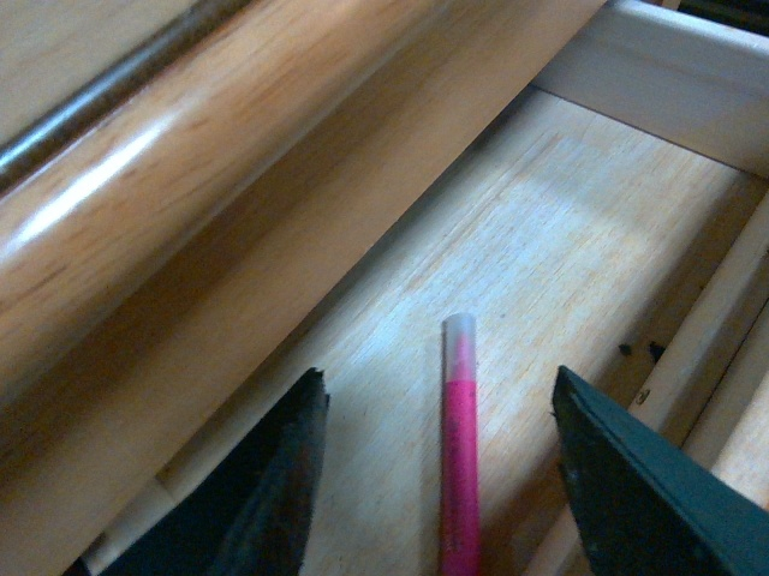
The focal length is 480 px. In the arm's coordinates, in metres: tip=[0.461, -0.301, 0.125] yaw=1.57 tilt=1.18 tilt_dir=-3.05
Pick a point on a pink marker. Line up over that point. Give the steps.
Pink marker: at (459, 456)
Where the gripper would land: (469, 518)
Offset right in the picture ≈ -0.002 m
Offset up in the picture ≈ 0.026 m
Picture right, in the arm's axes = (cos(yaw), sin(yaw)) = (cos(1.57), sin(1.57)) = (0.001, 1.000)
Picture up, in the arm's axes = (-sin(yaw), cos(yaw)) = (-1.000, 0.001)
Move = offset right × picture right + offset up × picture up = -0.002 × (0.001, 1.000) + 0.026 × (-1.000, 0.001) = (-0.026, -0.002) m
Target = tip + move = (0.461, -0.301) + (-0.026, -0.002) = (0.435, -0.303) m
Distance to move = √((-0.026)² + (-0.002)²) = 0.026 m
Lined up already (within 0.02 m)? 0.026 ≥ 0.02, so no
